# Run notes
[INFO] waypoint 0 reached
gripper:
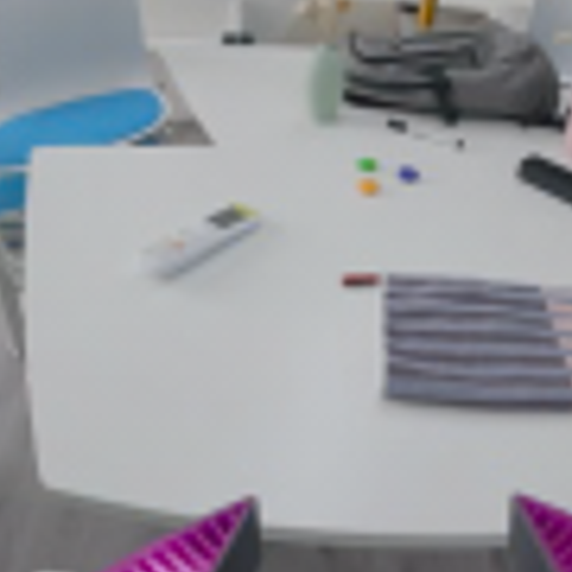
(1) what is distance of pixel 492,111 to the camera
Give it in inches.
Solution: 38.8 in.
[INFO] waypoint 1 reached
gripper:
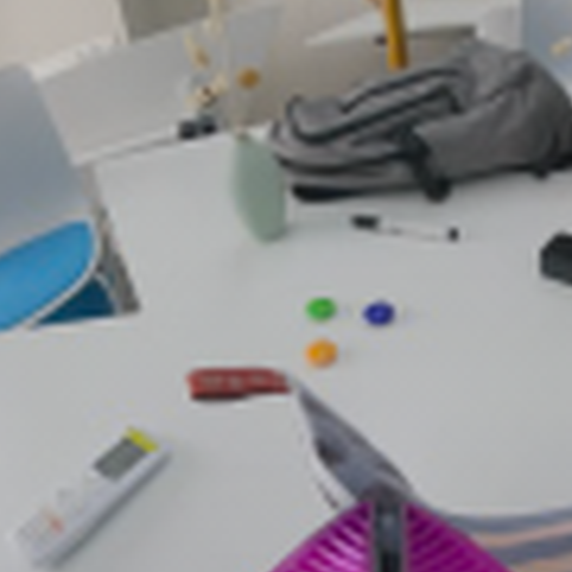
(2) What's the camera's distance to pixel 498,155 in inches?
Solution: 28.3 in.
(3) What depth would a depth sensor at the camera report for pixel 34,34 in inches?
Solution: 91.6 in.
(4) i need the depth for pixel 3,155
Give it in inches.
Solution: 42.2 in.
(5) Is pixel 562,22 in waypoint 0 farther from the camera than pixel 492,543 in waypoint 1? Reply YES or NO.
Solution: YES.
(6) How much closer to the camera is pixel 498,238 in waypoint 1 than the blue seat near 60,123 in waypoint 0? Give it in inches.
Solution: 19.3 in.
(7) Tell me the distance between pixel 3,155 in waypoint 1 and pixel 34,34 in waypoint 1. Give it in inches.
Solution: 66.8 in.
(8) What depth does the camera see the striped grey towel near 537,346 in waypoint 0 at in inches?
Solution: 19.9 in.
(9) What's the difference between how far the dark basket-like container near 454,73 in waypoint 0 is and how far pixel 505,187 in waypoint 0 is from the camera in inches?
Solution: 6.2 in.
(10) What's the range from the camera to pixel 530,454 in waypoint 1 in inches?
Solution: 15.0 in.
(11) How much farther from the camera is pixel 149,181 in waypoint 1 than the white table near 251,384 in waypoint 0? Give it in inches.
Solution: 22.6 in.
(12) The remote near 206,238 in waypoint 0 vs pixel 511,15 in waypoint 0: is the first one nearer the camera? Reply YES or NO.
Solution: YES.
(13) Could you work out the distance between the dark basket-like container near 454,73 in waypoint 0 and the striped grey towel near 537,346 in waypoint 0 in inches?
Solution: 25.3 in.
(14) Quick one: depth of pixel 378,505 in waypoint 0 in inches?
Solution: 15.5 in.
